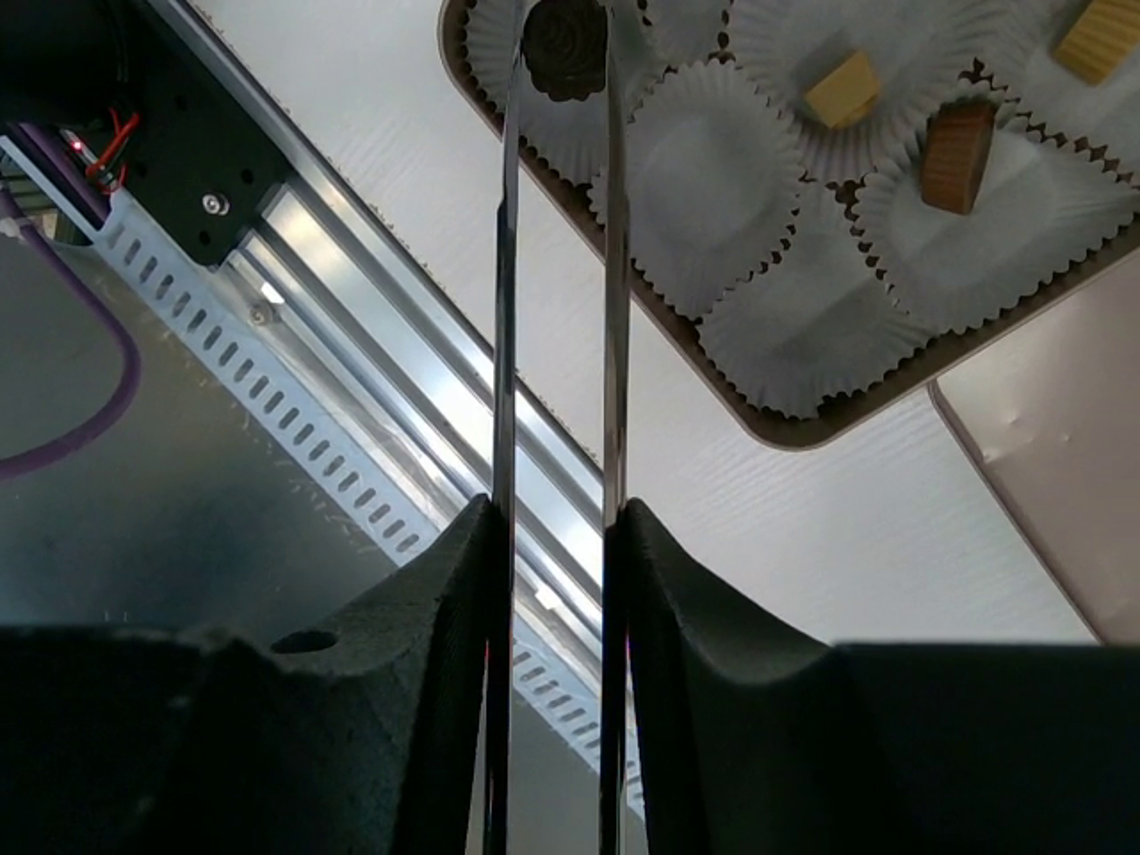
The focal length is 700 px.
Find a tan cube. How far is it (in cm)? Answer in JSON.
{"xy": [841, 98], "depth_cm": 21.5}
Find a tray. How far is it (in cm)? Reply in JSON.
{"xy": [793, 435], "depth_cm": 23.7}
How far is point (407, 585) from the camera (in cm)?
9.8
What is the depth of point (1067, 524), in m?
0.271
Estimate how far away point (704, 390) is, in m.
0.291
